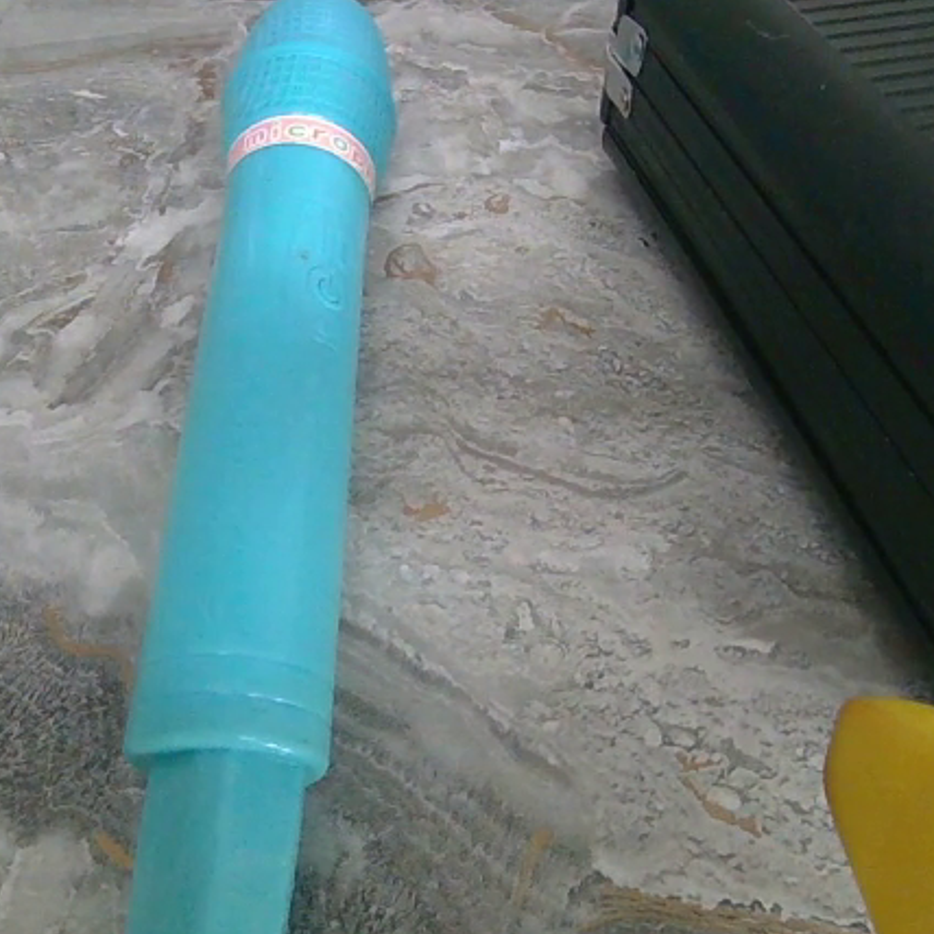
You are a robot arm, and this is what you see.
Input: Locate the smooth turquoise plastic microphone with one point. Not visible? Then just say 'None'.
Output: (271, 409)
